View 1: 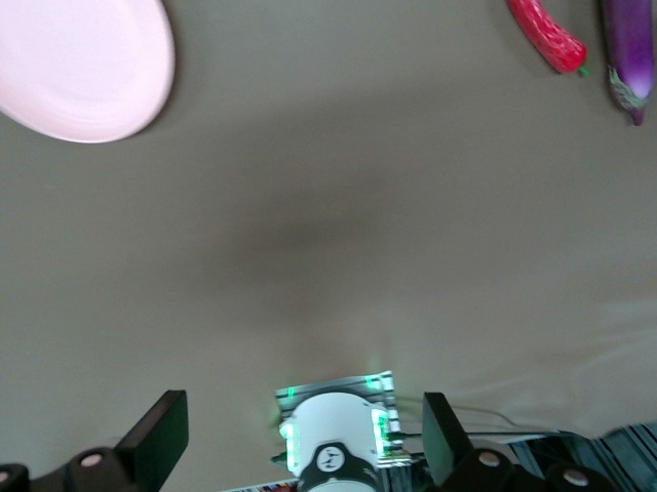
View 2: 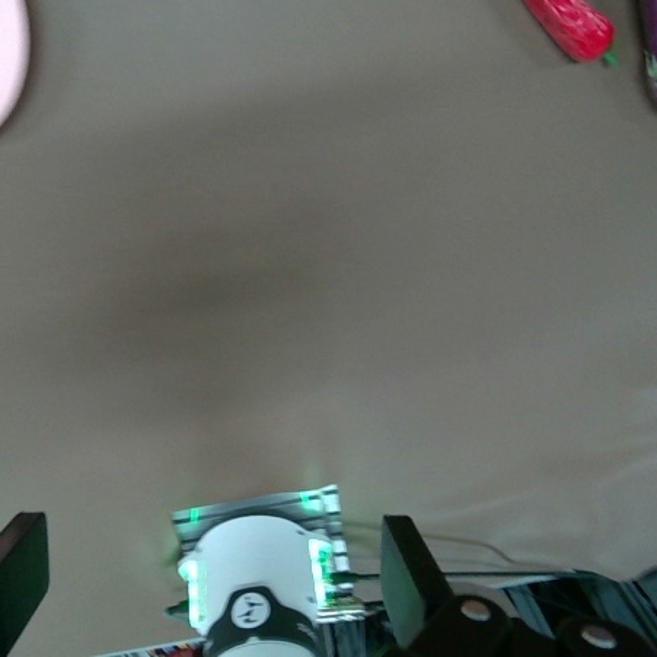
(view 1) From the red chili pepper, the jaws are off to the left as seen in the photo.
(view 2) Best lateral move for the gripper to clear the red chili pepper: left.
